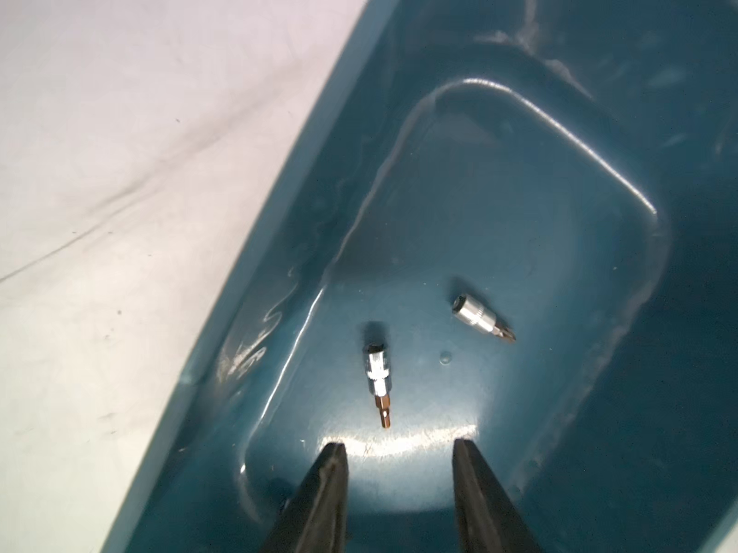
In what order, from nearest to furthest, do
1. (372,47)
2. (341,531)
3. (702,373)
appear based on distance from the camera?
(372,47) < (341,531) < (702,373)

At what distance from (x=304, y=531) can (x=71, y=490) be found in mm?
160

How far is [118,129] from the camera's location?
4.83 inches

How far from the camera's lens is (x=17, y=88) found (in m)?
0.12

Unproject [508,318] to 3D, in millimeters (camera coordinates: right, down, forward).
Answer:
(65, 18, 141)

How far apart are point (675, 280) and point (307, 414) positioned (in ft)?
0.58

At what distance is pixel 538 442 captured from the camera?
155mm

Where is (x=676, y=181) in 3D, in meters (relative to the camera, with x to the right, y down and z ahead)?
(0.123, -0.036, 0.117)

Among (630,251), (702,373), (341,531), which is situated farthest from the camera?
(630,251)

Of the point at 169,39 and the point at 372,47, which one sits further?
the point at 169,39

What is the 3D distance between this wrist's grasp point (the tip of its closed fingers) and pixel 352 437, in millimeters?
60

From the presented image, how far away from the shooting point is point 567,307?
0.463 feet

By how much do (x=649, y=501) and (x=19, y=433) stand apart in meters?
0.26

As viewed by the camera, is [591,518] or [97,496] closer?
[591,518]

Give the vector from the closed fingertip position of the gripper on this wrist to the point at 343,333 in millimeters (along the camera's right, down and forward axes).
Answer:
(-16, -27, 44)

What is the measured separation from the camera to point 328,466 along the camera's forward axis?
81 millimetres

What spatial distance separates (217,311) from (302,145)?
0.04m

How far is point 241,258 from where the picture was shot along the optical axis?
0.231 ft

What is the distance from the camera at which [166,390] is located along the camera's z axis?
144 mm

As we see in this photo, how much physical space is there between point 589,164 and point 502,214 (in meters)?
0.04

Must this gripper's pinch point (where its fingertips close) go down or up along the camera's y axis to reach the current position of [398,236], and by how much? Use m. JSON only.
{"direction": "up", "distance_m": 0.066}

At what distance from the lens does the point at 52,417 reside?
0.14 meters

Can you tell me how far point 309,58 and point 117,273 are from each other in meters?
0.11

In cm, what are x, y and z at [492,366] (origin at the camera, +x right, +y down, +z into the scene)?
(6.0, 4.0, 14.5)

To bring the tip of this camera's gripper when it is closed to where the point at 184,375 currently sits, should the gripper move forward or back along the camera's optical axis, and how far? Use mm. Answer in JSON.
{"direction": "back", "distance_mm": 20}

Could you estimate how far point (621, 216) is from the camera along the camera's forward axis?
133mm

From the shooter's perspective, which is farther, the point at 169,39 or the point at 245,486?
the point at 245,486
